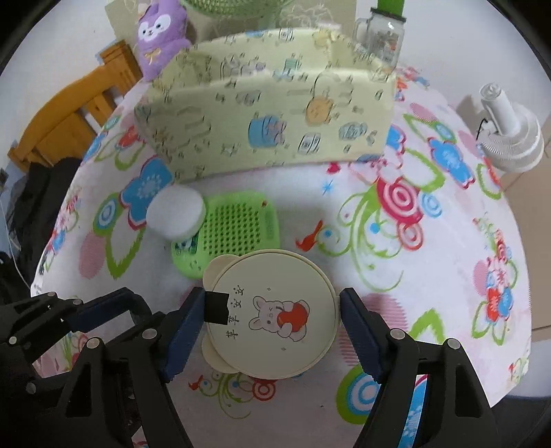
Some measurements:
From where the picture was taken, point (112, 222) is about 189 millimeters away.
Relative to the camera, point (128, 276) sits at a depth of 164 millimeters.
From the camera's viewpoint, the farther of point (284, 254) and point (337, 287) is point (337, 287).
Between point (194, 284) and point (365, 170), the one that comes first in depth is point (194, 284).
By my estimate, point (424, 228) is 161 millimeters from the camera.
Point (112, 222) lies at a distance from point (365, 170) of about 277 millimeters.
